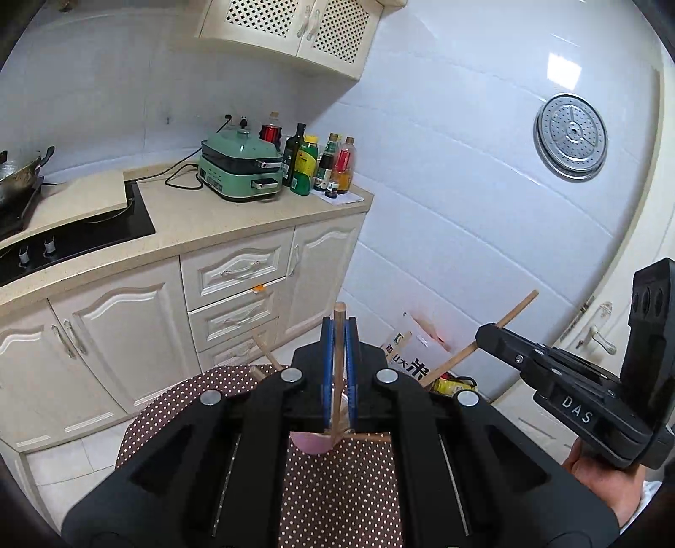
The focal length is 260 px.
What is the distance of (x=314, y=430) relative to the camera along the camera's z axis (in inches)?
2.61

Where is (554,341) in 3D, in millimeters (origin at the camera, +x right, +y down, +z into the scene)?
(822, 310, 701)

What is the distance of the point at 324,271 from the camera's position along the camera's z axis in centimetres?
115.8

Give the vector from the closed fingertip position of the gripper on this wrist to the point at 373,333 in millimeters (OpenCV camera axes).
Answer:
(180, 343, 1170)

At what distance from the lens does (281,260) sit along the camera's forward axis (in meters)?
0.888

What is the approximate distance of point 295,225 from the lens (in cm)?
84.8

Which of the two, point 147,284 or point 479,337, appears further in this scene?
point 147,284

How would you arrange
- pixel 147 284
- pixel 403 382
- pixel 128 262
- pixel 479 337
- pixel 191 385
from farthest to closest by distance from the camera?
pixel 147 284 → pixel 128 262 → pixel 191 385 → pixel 479 337 → pixel 403 382

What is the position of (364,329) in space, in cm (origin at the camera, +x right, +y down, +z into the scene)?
(13.7, 36.2, 133.2)

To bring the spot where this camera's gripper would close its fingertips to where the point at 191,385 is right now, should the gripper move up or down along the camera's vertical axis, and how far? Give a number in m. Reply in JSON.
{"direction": "down", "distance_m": 0.184}

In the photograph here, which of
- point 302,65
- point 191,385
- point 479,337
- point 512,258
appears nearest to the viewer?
point 479,337

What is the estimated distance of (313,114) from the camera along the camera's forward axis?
1175 mm

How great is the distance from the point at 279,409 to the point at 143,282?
64.8 centimetres

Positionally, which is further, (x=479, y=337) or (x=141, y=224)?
(x=141, y=224)

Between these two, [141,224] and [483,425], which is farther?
[141,224]

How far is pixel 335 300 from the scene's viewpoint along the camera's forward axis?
1.417 m

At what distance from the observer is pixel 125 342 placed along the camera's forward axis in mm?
531

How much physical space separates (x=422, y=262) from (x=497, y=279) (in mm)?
317

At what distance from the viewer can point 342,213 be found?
100.5 cm

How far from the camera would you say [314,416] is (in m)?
0.066

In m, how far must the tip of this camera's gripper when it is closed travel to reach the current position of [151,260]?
0.578

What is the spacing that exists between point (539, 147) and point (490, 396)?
3.444 ft

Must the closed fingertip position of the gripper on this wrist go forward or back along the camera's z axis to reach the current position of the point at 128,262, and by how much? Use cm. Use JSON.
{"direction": "forward", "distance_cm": 32.1}

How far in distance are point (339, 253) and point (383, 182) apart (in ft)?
1.187

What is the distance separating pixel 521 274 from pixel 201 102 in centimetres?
139.1

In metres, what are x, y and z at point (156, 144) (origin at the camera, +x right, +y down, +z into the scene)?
(-0.719, -0.458, 0.767)

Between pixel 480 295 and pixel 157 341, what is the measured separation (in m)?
1.131
